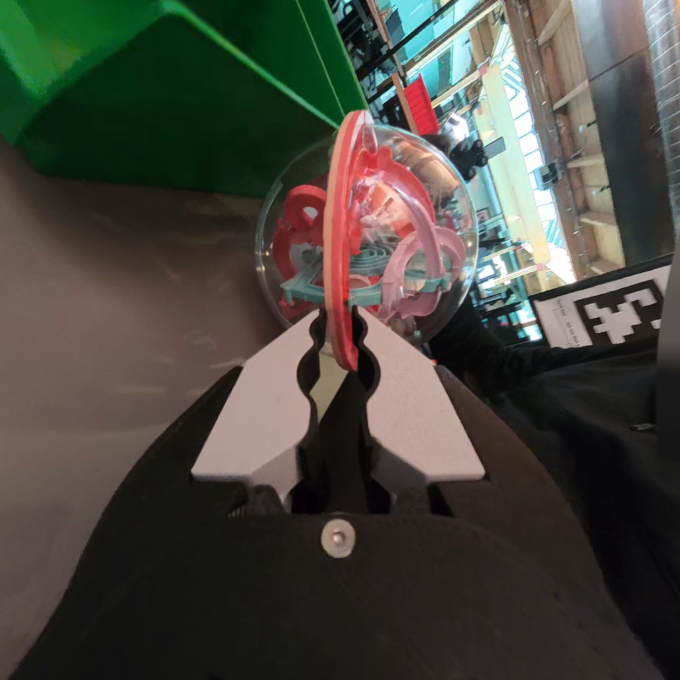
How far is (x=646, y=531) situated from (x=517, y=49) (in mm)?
7460

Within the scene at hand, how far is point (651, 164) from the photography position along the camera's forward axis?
3.013 metres

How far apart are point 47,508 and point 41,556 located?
0.015 m

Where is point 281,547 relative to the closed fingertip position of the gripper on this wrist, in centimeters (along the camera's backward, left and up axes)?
(10.4, 1.0, -5.0)

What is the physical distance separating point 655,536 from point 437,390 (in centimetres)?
24.2

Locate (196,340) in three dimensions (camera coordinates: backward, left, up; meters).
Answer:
(-0.168, 0.085, 0.000)

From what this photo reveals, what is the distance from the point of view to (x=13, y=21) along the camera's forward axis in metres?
0.091

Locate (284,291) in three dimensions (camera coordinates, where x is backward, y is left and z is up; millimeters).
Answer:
(-166, 32, 28)

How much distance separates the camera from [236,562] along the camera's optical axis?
46 millimetres

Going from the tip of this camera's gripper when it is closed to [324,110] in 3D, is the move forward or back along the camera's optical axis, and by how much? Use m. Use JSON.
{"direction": "forward", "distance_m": 0.159}

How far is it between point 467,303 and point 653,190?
4363 mm

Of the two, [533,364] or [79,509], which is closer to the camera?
[79,509]

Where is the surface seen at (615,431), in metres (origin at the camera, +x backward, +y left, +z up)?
(-0.255, -0.246, -0.082)

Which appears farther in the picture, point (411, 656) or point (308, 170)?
point (308, 170)

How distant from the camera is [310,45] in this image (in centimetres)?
29.5

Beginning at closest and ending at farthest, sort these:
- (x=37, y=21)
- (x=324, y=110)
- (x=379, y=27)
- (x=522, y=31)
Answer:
(x=37, y=21) → (x=324, y=110) → (x=379, y=27) → (x=522, y=31)

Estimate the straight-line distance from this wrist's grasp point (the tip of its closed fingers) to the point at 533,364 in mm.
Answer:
452

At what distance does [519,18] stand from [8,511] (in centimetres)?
778.8

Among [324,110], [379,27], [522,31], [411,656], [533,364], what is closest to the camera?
[411,656]

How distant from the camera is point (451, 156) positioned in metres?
1.707

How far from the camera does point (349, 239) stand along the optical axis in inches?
5.69

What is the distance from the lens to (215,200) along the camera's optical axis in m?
0.216

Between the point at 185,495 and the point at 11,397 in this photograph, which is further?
the point at 11,397

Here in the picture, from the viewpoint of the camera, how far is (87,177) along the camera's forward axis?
0.139 meters

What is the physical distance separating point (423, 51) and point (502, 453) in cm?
721.0

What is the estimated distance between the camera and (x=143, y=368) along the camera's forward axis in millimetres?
140

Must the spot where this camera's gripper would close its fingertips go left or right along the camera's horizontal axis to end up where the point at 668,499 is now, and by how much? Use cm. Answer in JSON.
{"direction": "right", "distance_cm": 23.0}
